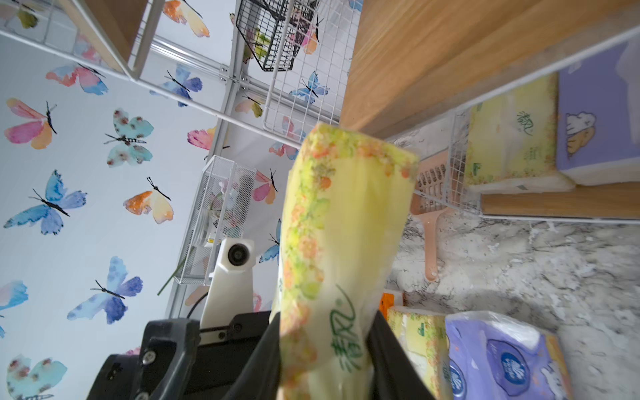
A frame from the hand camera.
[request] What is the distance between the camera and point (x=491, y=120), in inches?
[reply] 10.7 inches.
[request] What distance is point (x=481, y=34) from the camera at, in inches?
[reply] 3.7 inches.
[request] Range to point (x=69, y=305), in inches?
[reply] 19.5 inches.
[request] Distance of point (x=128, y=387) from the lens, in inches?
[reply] 7.1 inches.
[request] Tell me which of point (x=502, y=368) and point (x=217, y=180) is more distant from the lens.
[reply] Point (x=217, y=180).
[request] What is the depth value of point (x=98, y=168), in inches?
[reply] 22.0 inches.
